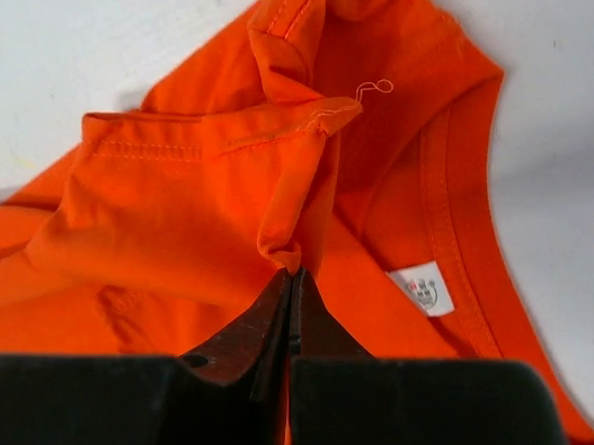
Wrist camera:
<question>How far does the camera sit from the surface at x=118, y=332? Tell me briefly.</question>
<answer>In camera coordinates, the surface at x=118, y=332 has a depth of 24 cm.</answer>
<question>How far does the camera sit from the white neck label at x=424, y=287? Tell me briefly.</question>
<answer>In camera coordinates, the white neck label at x=424, y=287 has a depth of 20 cm.</answer>
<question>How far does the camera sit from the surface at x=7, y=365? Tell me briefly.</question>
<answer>In camera coordinates, the surface at x=7, y=365 has a depth of 3 cm.</answer>
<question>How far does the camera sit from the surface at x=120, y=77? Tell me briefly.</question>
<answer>In camera coordinates, the surface at x=120, y=77 has a depth of 23 cm.</answer>
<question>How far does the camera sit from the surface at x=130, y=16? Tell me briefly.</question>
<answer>In camera coordinates, the surface at x=130, y=16 has a depth of 22 cm.</answer>
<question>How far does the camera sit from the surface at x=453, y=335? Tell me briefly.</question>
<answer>In camera coordinates, the surface at x=453, y=335 has a depth of 21 cm.</answer>
